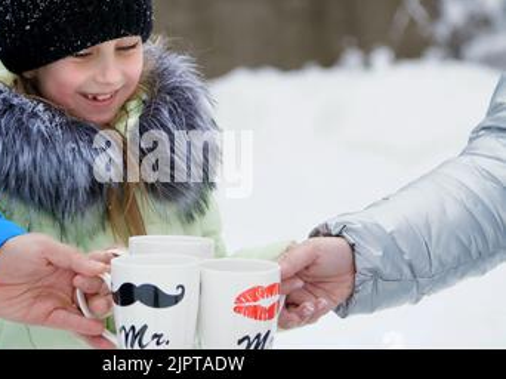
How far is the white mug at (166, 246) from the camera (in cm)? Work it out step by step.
Endpoints: (128, 243), (215, 248)
Actual size ≈ 8.8 cm
Size in pixels = √((215 - 128)² + (248 - 243)²) = 87 px
Focal length ≈ 2280 px
Depth = focal length · actual size / size in pixels = 2280 · 8.8 / 87 = 230.6 cm
